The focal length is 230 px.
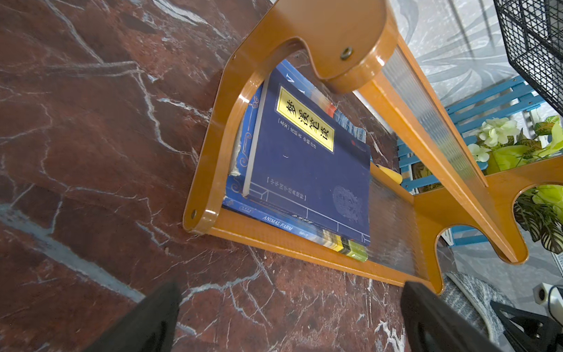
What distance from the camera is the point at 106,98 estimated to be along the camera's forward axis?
174mm

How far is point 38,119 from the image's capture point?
145 millimetres

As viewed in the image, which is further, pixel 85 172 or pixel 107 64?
pixel 107 64

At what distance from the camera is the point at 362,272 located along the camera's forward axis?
29.1cm

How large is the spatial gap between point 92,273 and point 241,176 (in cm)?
10.3

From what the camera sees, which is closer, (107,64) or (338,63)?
(338,63)

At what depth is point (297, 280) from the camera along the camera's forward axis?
0.249 metres

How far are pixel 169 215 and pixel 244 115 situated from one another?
0.093m

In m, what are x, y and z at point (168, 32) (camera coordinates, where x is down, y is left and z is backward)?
(-0.133, 0.112, -0.227)

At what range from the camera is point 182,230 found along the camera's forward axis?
18.4 centimetres

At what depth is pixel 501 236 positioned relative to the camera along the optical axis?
0.305m

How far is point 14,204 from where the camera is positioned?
0.425 feet

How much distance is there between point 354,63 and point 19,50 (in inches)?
8.02

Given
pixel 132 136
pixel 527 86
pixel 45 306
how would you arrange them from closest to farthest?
pixel 45 306, pixel 132 136, pixel 527 86

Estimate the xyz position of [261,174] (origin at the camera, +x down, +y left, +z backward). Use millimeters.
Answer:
(-2, 16, -192)

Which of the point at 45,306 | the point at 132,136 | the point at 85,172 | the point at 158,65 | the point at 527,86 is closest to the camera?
the point at 45,306

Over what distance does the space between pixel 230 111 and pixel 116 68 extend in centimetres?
9.5

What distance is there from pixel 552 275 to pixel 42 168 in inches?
38.49

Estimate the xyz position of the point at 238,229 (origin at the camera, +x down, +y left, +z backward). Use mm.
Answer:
(39, 33, -186)

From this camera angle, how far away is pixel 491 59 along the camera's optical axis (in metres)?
0.479

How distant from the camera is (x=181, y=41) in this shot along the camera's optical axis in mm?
235

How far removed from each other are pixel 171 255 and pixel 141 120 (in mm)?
101

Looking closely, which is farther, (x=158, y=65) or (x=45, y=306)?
(x=158, y=65)
